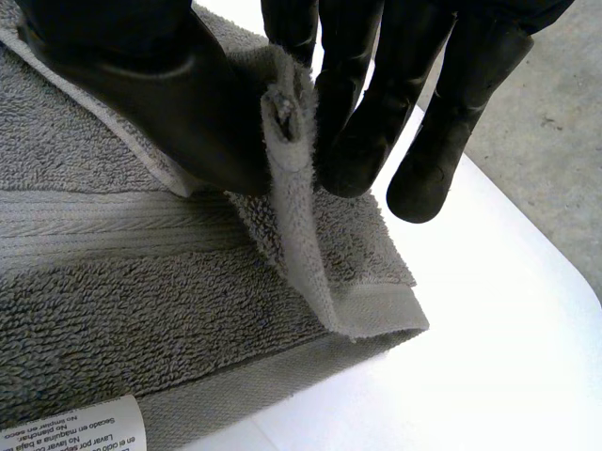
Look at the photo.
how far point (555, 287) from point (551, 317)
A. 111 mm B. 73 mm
B.
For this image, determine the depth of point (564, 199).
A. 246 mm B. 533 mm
B.
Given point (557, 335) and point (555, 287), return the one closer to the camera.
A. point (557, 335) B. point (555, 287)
A.
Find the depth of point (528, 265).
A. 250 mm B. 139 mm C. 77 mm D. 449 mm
D.
